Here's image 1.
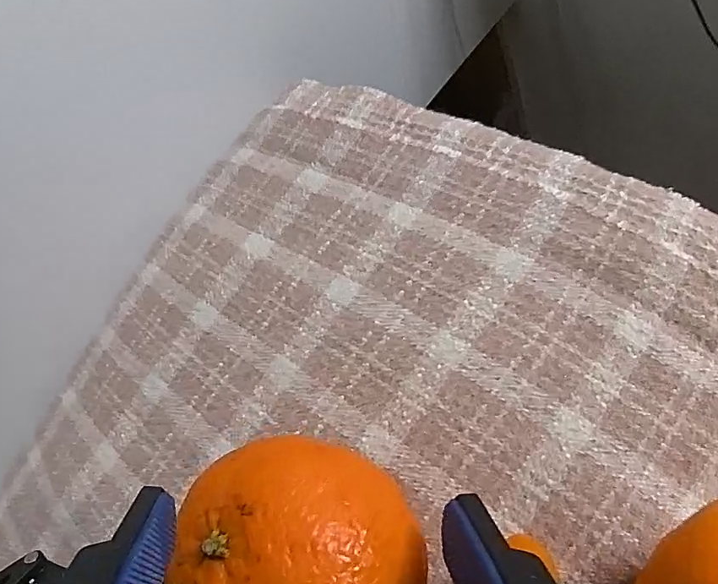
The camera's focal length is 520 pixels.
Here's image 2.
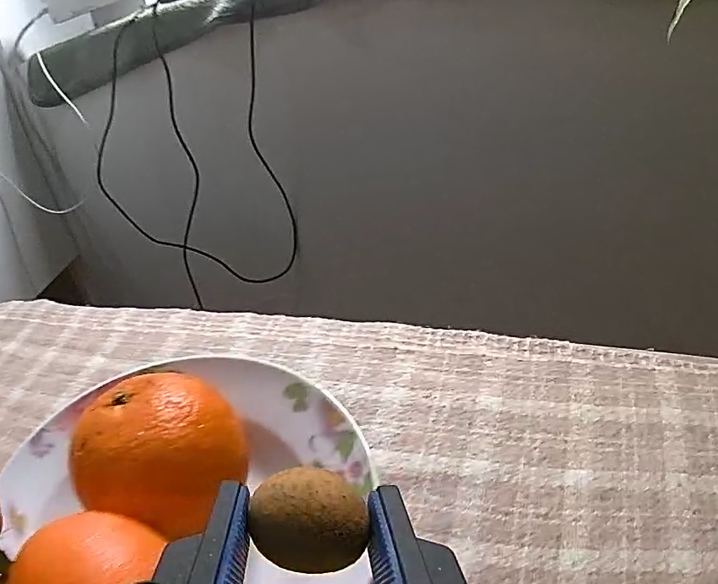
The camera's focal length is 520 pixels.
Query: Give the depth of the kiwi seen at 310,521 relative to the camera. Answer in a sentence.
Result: I'd estimate 10.4 centimetres.
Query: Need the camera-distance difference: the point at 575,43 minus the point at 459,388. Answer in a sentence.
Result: The gap is 16.4 centimetres.
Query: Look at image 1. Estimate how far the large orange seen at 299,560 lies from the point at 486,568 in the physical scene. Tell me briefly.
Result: Somewhere around 3.8 centimetres.
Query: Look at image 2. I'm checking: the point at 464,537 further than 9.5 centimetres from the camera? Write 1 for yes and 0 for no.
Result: 1
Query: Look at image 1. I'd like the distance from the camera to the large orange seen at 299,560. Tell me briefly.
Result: Somewhere near 9.4 centimetres.
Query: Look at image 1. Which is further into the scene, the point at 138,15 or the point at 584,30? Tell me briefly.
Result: The point at 584,30, by depth.
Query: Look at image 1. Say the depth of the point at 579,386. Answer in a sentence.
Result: The depth is 15.2 centimetres.
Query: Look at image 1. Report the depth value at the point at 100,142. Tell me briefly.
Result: Roughly 20.5 centimetres.
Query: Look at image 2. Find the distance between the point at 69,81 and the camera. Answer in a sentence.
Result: Its depth is about 54.1 centimetres.
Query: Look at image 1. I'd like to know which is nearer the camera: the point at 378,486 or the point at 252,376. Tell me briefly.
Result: the point at 378,486
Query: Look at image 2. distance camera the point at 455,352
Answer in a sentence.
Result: I'd estimate 27.2 centimetres.
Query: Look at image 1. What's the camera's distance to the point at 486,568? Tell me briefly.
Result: About 8.4 centimetres.
